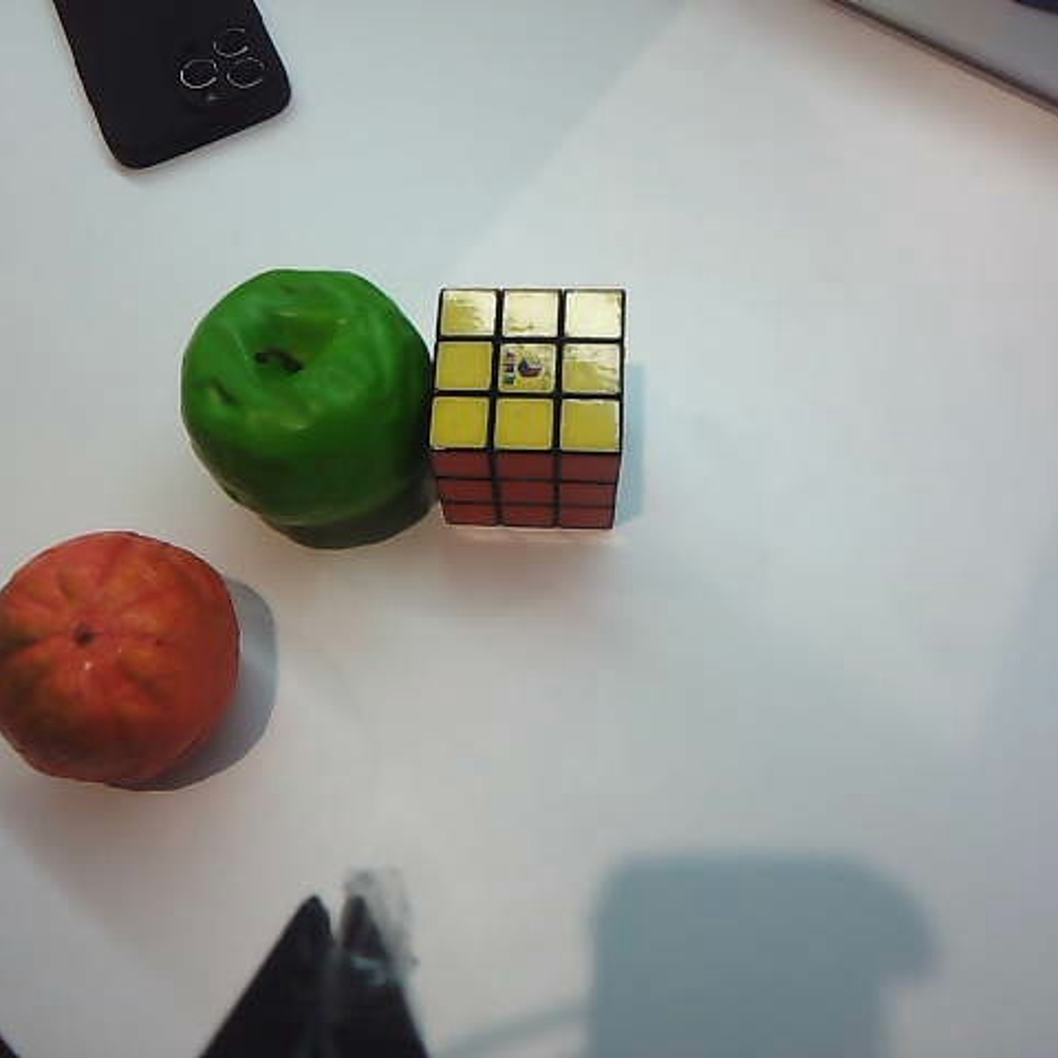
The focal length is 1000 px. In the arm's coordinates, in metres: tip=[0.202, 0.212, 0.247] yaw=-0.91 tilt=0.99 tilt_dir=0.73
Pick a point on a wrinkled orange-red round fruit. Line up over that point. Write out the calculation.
Wrinkled orange-red round fruit: pixel (109, 644)
Where the gripper would land: (484, 968)
Error right in the picture ≈ -0.096 m
Error up in the picture ≈ 0.076 m
Picture right, in the arm's axes = (cos(yaw), sin(yaw)) = (cos(-0.91), sin(-0.91)) = (0.614, -0.790)
Picture up, in the arm's axes = (-sin(yaw), cos(yaw)) = (0.790, 0.614)
Move = error right × picture right + error up × picture up = -0.096 × (0.614, -0.790) + 0.076 × (0.790, 0.614) = (0.001, 0.123) m
Target = tip + move = (0.202, 0.212) + (0.001, 0.123) = (0.203, 0.335) m
Distance to move = √(0.001² + 0.123²) = 0.123 m
Lined up already (within 0.02 m)? 0.123 ≥ 0.02, so no
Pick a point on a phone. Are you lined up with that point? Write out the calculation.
Phone: pixel (179, 76)
Where the gripper would land: (484, 968)
Error right in the picture ≈ -0.126 m
Error up in the picture ≈ 0.340 m
Picture right, in the arm's axes = (cos(yaw), sin(yaw)) = (cos(-0.91), sin(-0.91)) = (0.614, -0.790)
Picture up, in the arm's axes = (-sin(yaw), cos(yaw)) = (0.790, 0.614)
Move = error right × picture right + error up × picture up = -0.126 × (0.614, -0.790) + 0.340 × (0.790, 0.614) = (0.191, 0.308) m
Target = tip + move = (0.202, 0.212) + (0.191, 0.308) = (0.393, 0.520) m
Distance to move = √(0.191² + 0.308²) = 0.362 m
Lined up (within 0.02 m)? 0.362 ≥ 0.02, so no
